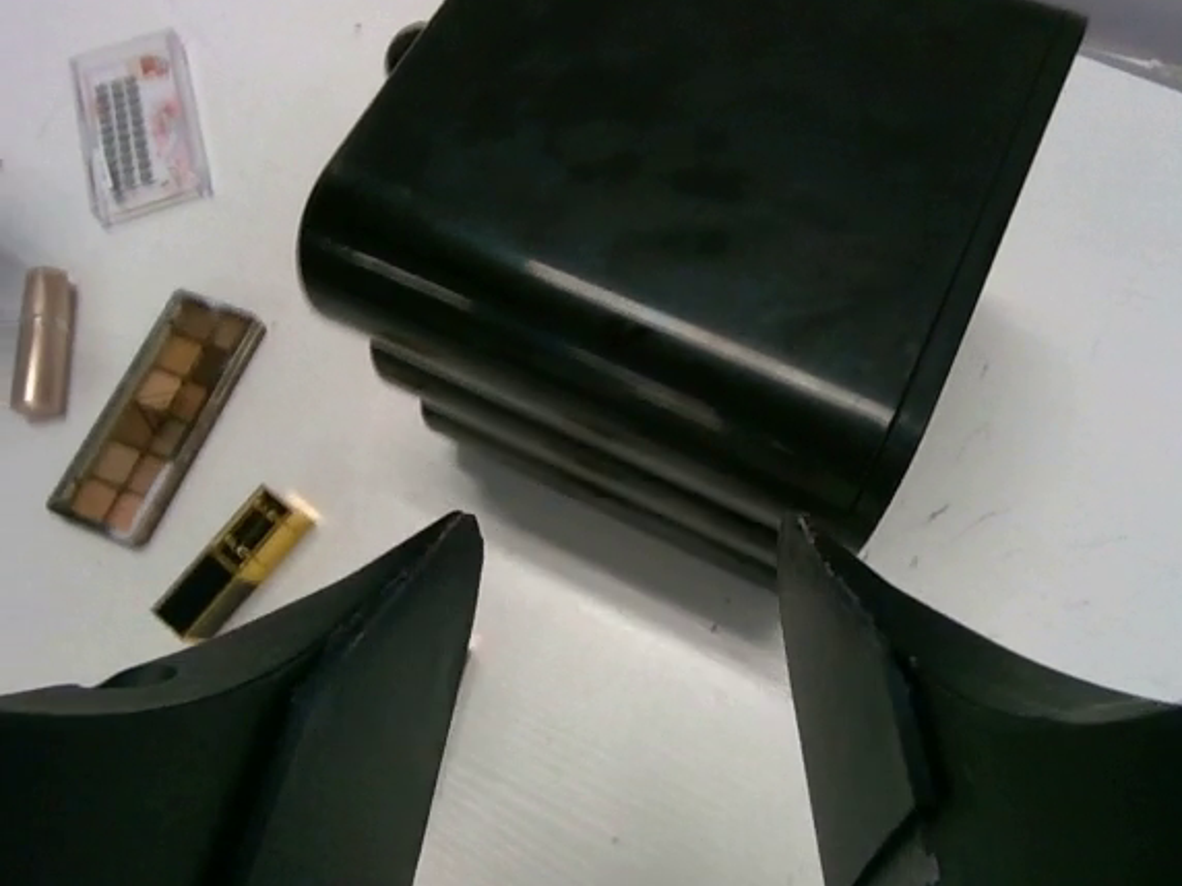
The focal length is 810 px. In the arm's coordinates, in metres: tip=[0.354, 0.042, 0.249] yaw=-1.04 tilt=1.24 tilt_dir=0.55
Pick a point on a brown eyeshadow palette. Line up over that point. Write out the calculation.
Brown eyeshadow palette: pixel (116, 488)
Spot straight below the gripper: (672, 657)
Offset right in the image ≈ -0.277 m
Offset up in the image ≈ 0.079 m
Image right, in the arm's axes = (cos(yaw), sin(yaw)) = (cos(-1.04), sin(-1.04)) = (0.506, -0.862)
Image up, in the arm's axes = (-sin(yaw), cos(yaw)) = (0.862, 0.506)
Move = offset right × image right + offset up × image up = -0.277 × (0.506, -0.862) + 0.079 × (0.862, 0.506) = (-0.072, 0.279) m
New position = tip + move = (0.354, 0.042) + (-0.072, 0.279) = (0.282, 0.321) m
Length of the move = √((-0.072)² + 0.279²) = 0.288 m
Lined up before moving (within 0.02 m)? 0.288 ≥ 0.02, so no
